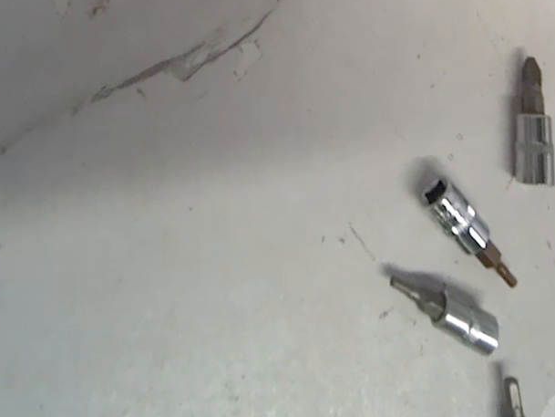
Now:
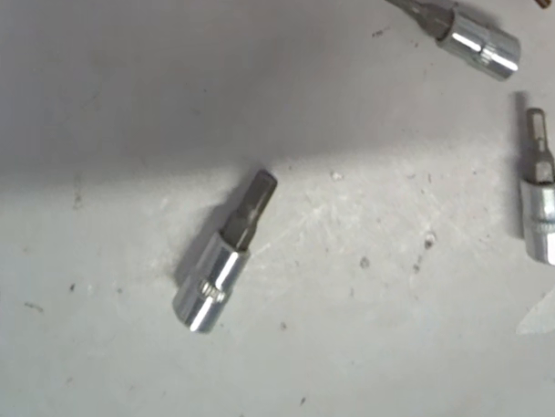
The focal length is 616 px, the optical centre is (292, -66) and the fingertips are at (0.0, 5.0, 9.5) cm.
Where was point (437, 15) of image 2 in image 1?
[432, 300]
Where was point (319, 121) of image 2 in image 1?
[337, 397]
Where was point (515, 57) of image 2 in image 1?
[495, 334]
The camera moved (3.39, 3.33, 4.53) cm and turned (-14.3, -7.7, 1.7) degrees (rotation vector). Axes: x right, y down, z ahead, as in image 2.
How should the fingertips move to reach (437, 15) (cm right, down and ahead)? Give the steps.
Match in image 1: (432, 300)
Lens distortion: small, but non-square pixels can throw off triangulation
Estimated depth ~ 14.4 cm
Right of the camera = (x - centre x) * depth / focal length = (437 - 292) * 14.4 / 616 = 3.4 cm
Down from the camera = (y - centre y) * depth / focal length = (15 - (-66)) * 14.4 / 616 = 1.9 cm
Offset = (right, down, depth) - fingertips = (3.4, 1.9, 14.4) - (0.0, 5.0, 9.5) = (3.4, -3.1, 4.9) cm
Between the fingers? no
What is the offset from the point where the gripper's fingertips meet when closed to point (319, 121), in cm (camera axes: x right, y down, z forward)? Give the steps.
Match in image 1: (337, 397)
Lens distortion: small
Without the rotation = (337, 397) rotated by (14.3, 7.7, -1.7) degrees = (420, 194)
Shift in x = 420 - 319 = 101 px
Pixels from centre = 420 - 292 = 128 px
Depth = (focal length * move right - pixels from centre * move ahead) / shift = (616 * 3.39 - 128 * 4.53) / 101 = (2088.24 - 579.84) / 101 = 1508.4 / 101 = 14.9 cm
Right of the camera ~ 0.7 cm
Down from the camera ~ 4.3 cm
Offset = (right, down, depth) - fingertips = (0.7, 4.3, 14.9) - (0.0, 5.0, 9.5) = (0.7, -0.7, 5.4) cm
Between the fingers? no
